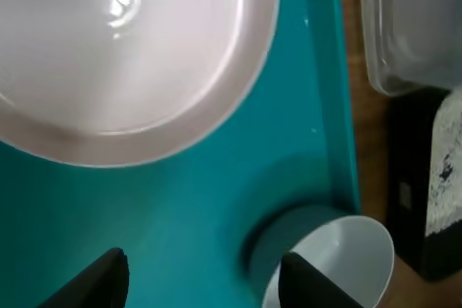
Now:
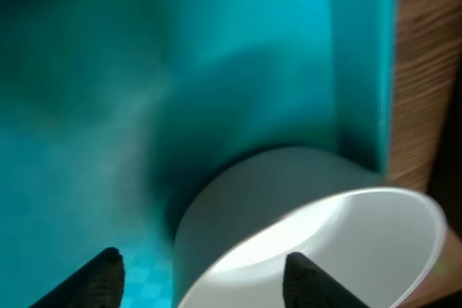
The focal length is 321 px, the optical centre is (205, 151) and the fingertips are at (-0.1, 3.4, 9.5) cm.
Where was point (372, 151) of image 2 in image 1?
[351, 205]
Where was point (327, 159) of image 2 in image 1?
[329, 208]
